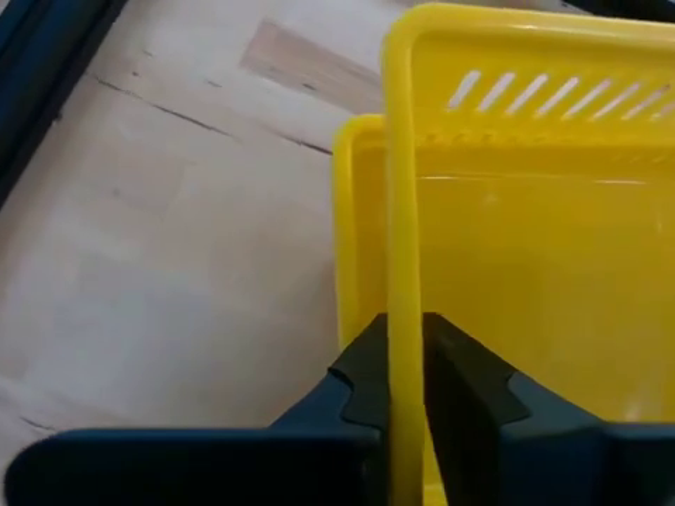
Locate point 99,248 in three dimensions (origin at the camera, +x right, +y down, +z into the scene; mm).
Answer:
(-83, -2, 165)

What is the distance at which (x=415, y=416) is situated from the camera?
0.230 ft

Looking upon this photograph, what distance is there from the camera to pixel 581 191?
0.144 metres

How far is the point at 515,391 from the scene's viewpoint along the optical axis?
2.59 inches

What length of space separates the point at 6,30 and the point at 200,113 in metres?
0.065

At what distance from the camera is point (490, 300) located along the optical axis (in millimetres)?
139

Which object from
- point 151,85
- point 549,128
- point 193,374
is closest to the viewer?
point 549,128

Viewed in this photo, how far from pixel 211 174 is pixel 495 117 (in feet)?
0.342

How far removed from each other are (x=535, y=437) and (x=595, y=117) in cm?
10.2

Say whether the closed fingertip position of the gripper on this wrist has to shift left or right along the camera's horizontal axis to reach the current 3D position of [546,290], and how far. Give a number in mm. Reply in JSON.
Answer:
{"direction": "right", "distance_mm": 48}

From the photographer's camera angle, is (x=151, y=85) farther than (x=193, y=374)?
Yes

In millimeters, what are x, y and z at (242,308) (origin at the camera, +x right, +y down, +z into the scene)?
(-33, 20, 163)

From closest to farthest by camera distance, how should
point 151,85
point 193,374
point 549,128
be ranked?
point 549,128 → point 193,374 → point 151,85

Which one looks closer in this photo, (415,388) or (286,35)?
(415,388)

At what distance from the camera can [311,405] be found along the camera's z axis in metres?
0.064

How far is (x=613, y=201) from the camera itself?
0.144m

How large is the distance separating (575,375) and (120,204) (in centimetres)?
16.6

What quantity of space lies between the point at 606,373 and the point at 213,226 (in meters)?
0.143

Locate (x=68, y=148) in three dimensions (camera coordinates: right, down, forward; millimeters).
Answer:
(-97, -38, 171)

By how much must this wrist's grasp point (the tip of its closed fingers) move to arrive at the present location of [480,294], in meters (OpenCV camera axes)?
(0.026, -0.007, 0.031)

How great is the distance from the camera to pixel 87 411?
6.05 inches

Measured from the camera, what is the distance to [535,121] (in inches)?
4.71

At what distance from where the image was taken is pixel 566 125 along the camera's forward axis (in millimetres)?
123

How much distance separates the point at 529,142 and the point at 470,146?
0.018 m

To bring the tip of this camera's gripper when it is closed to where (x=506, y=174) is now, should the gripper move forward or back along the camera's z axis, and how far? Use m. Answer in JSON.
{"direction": "forward", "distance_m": 0.034}

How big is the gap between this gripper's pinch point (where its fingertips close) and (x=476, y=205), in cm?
5.4

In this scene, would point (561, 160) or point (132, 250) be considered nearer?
point (561, 160)
